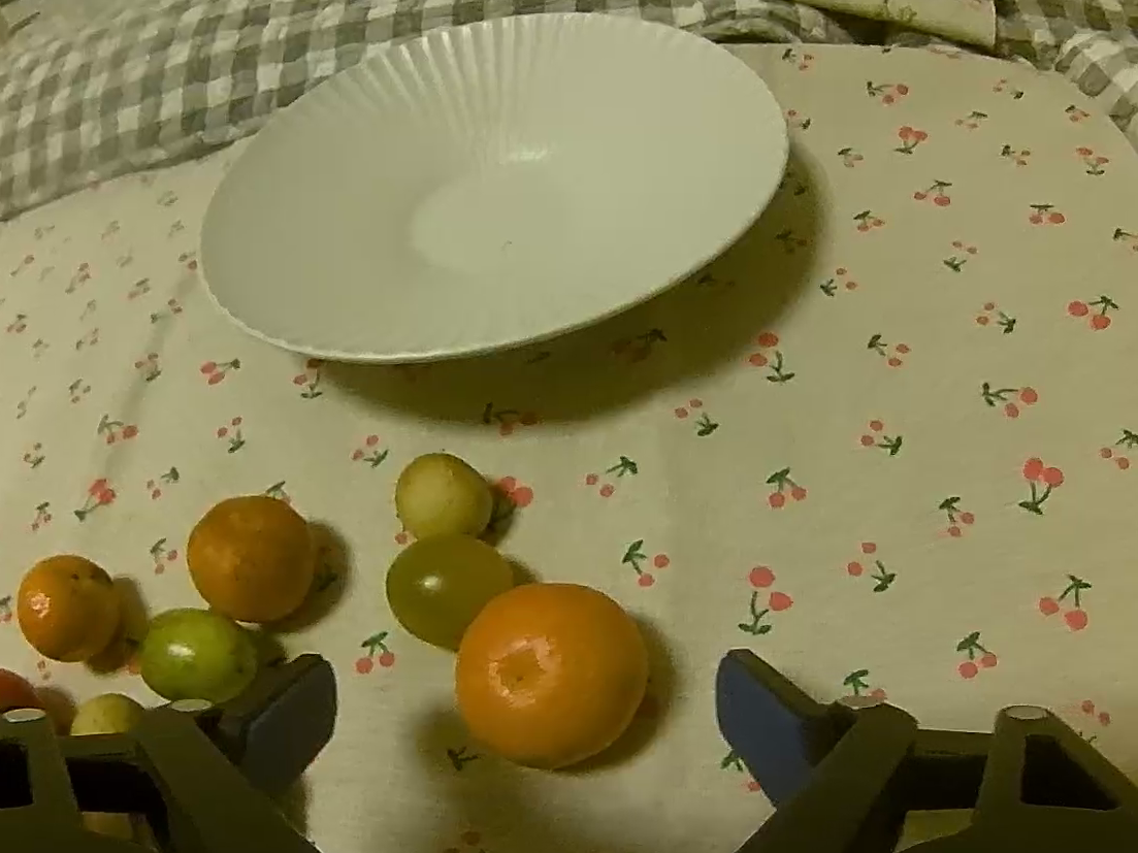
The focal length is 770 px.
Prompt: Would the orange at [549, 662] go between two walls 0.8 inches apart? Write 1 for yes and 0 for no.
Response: 0

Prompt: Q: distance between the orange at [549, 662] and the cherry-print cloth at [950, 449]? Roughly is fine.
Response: 5 inches

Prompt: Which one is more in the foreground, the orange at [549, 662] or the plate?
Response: the orange

